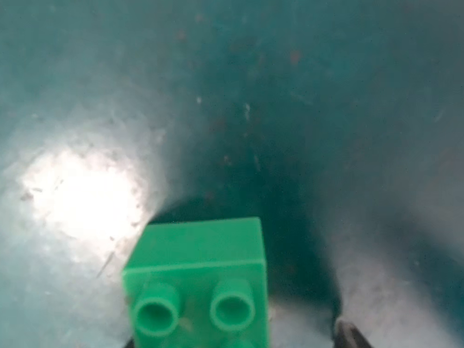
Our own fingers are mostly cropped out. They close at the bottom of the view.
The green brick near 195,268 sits 0.041 metres from the gripper's fingertips.
